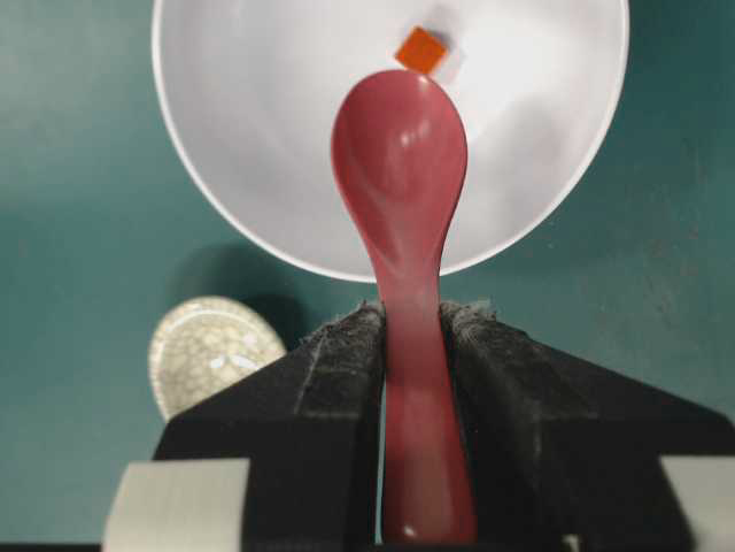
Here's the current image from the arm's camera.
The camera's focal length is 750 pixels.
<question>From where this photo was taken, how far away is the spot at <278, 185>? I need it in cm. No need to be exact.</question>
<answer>Roughly 28 centimeters.</answer>
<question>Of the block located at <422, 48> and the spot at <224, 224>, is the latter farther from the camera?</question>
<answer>yep</answer>
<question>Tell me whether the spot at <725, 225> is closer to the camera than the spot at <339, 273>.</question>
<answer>nope</answer>
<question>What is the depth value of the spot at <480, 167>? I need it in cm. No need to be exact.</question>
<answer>29 centimeters or so.</answer>
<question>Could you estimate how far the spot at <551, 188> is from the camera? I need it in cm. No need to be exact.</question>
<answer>It's about 25 centimeters away.</answer>
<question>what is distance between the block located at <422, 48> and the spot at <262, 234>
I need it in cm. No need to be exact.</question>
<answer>About 9 centimeters, straight-line.</answer>
